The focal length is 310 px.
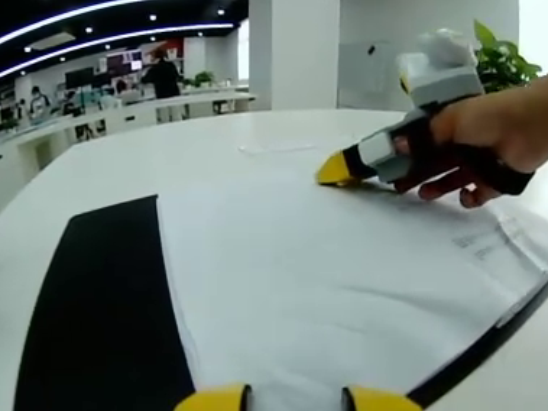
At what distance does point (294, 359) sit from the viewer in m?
0.13

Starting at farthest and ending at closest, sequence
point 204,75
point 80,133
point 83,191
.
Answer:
point 204,75 → point 80,133 → point 83,191

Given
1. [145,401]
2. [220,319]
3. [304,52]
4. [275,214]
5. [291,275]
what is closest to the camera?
[145,401]

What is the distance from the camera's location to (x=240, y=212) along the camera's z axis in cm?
27.4

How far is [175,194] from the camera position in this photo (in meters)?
0.33

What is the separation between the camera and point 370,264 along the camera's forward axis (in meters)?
0.19

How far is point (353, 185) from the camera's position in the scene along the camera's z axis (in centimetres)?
31.3

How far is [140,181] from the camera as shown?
1.294 ft

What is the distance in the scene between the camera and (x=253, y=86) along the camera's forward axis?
9.955 feet

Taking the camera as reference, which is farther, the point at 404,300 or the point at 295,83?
the point at 295,83

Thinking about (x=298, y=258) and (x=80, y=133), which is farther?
(x=80, y=133)

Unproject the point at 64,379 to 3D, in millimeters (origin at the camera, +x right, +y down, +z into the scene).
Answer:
(-114, 85, 112)

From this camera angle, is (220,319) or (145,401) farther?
(220,319)

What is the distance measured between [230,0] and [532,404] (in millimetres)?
6864

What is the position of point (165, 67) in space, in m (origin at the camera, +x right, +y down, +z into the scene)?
(-1.593, -2.054, 3.940)

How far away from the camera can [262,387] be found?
114 mm

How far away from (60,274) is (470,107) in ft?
1.14

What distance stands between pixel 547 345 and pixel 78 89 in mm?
6223

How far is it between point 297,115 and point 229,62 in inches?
252.32

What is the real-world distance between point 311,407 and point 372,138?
217mm

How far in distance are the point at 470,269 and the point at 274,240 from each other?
0.14 meters

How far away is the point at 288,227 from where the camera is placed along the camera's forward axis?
0.793 ft

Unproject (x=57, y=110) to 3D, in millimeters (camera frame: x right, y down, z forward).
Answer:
(-4167, -1977, 4565)
